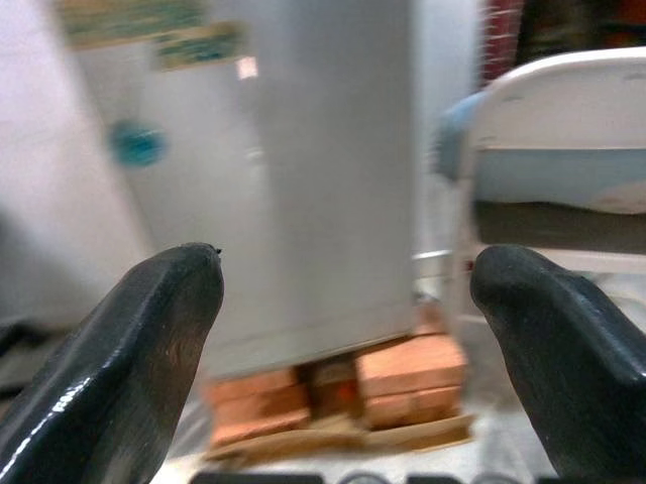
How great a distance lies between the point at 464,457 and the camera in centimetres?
84.9

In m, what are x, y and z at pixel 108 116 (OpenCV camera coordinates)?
(-0.294, -0.168, 0.552)

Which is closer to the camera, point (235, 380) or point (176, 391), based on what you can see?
point (176, 391)

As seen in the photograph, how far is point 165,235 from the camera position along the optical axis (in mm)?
662

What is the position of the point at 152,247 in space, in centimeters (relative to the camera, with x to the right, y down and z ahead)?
(-28.4, 1.1, 67.0)

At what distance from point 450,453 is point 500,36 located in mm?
936

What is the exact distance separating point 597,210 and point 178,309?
967 mm

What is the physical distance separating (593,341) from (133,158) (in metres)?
0.626

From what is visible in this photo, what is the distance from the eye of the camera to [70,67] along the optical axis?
517mm

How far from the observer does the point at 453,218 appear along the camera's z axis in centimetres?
87.0

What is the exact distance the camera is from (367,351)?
85.8 centimetres

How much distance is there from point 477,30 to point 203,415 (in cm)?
110.4

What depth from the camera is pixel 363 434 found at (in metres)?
0.851

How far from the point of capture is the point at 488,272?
0.308ft

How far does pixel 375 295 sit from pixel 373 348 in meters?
0.131

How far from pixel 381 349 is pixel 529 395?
0.804 m

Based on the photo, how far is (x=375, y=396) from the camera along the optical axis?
831mm

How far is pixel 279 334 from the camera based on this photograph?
80.7 cm

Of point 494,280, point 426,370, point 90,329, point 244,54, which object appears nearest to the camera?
point 90,329

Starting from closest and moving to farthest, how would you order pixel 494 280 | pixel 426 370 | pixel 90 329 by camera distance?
pixel 90 329
pixel 494 280
pixel 426 370

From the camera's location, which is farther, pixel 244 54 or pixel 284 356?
pixel 284 356

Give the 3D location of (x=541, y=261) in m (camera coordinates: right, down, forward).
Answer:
(0.044, 0.004, 0.085)

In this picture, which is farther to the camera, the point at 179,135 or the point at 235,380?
the point at 235,380
